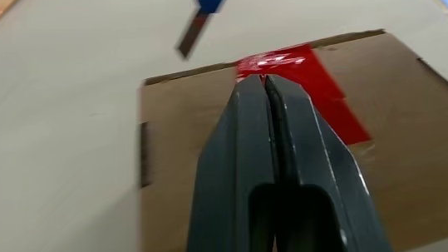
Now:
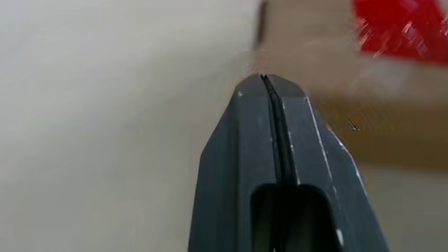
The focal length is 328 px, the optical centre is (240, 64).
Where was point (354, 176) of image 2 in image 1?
on the gripper
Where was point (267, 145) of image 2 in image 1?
on the gripper
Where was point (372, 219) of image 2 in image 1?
on the gripper
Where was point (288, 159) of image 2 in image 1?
on the gripper
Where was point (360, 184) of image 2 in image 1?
on the gripper
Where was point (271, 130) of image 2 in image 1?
on the gripper
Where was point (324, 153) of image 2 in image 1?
on the gripper
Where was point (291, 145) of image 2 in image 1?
on the gripper
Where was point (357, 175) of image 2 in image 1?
on the gripper
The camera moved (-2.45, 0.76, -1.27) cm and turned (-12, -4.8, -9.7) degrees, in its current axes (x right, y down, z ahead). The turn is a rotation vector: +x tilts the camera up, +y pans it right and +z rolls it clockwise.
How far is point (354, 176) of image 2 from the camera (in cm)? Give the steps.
In image 1: it moves with the camera, so can't triangulate
Depth ≈ 5.9 cm
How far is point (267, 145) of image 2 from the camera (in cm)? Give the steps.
In image 1: it moves with the camera, so can't triangulate
Depth ≈ 6.2 cm
